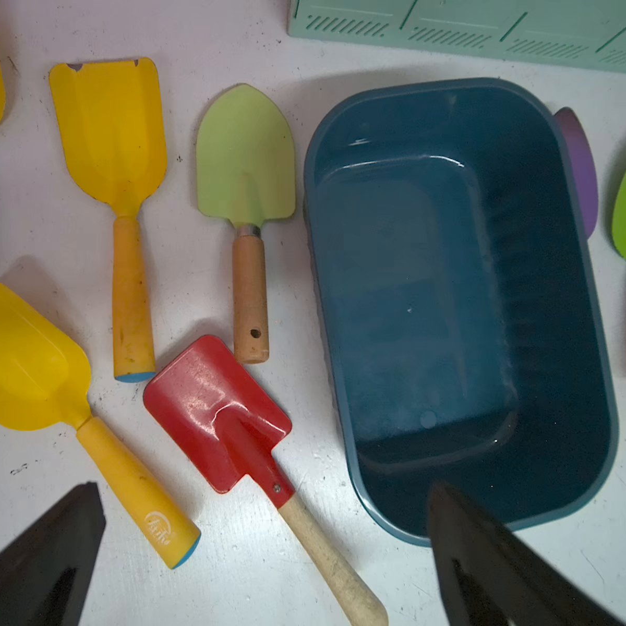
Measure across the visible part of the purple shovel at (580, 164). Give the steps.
Physical span ≈ 8.9 cm
Edges: (565, 107), (596, 223)
Span in the image = √((596 - 565)² + (223 - 107)²) = 120 px
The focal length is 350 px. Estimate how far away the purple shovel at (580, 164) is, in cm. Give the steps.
Distance from the camera = focal length × physical span / span in the image = 350 × 8.9 / 120 = 26.0 cm
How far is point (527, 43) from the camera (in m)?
0.267
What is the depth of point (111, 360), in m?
0.248
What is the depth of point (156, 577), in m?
0.241
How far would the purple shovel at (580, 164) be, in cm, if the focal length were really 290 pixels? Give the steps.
Distance from the camera = focal length × physical span / span in the image = 290 × 8.9 / 120 = 21.5 cm
